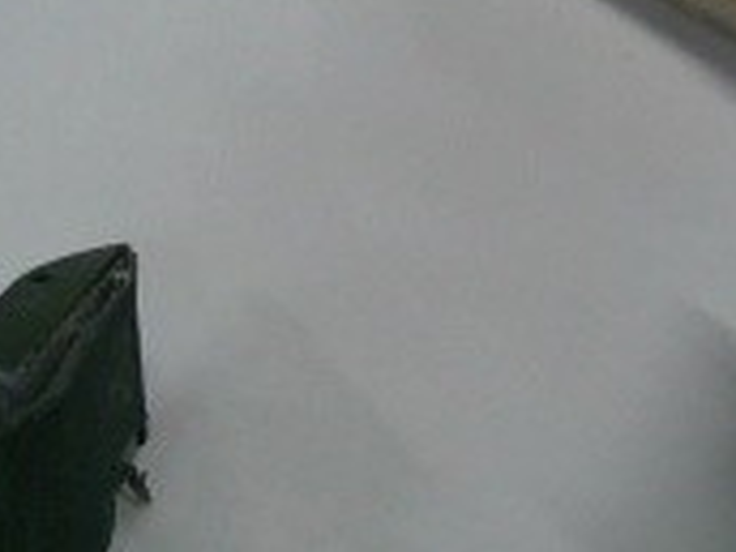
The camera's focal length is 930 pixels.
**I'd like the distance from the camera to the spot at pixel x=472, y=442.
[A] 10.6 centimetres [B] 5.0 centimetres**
A

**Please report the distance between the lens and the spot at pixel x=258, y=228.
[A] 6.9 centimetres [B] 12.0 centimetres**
B

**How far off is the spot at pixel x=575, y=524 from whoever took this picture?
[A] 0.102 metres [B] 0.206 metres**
A

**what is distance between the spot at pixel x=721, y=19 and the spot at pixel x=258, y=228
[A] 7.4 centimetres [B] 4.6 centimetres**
A

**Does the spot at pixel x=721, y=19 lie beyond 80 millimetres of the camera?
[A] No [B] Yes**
B

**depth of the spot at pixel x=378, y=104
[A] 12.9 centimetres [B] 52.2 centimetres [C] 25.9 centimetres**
A

